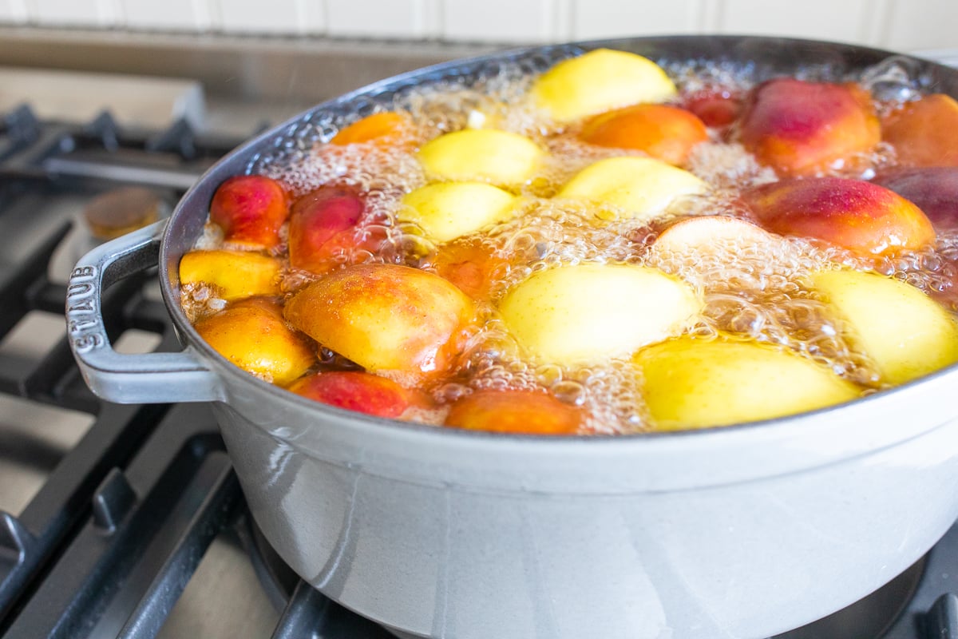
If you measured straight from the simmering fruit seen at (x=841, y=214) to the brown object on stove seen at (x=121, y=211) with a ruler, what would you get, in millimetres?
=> It comes to 430 mm.
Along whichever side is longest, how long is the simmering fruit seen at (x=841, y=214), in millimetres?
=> Somewhere around 73 mm.
